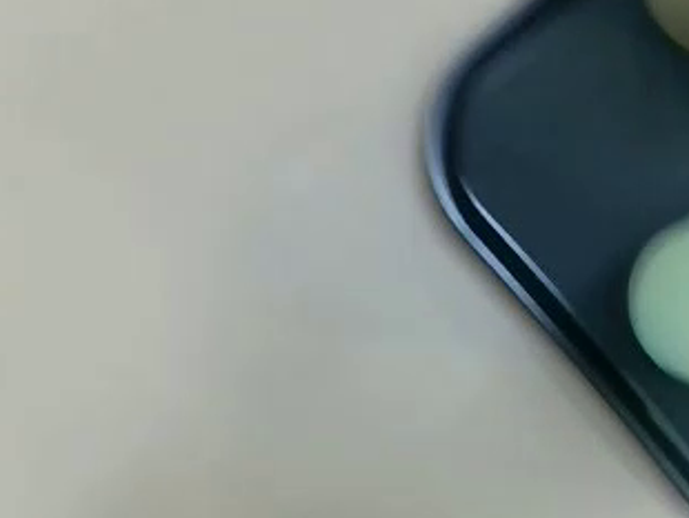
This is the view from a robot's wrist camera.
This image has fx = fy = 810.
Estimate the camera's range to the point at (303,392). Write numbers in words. Thirty-two centimetres
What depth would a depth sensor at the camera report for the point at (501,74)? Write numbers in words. Thirty-three centimetres
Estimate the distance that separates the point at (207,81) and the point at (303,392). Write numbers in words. Thirteen centimetres
